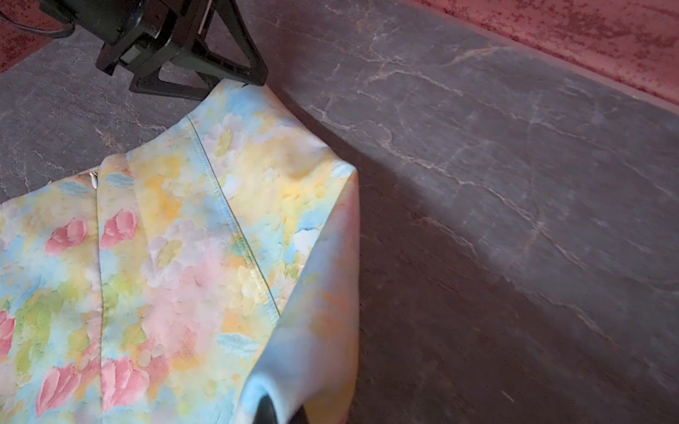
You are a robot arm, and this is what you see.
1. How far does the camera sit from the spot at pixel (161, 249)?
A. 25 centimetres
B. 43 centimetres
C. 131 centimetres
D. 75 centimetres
A.
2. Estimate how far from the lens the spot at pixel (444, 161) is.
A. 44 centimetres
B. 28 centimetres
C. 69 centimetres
B.
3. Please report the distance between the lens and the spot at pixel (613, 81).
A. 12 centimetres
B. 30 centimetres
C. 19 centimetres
B.
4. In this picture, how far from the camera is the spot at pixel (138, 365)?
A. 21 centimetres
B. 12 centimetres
A.
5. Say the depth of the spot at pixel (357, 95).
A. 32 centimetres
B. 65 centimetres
A.
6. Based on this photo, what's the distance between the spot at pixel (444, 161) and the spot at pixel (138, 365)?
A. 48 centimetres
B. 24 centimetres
B.
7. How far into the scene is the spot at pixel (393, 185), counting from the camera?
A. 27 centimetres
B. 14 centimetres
A.
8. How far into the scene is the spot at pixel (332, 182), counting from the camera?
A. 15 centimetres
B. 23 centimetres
B.
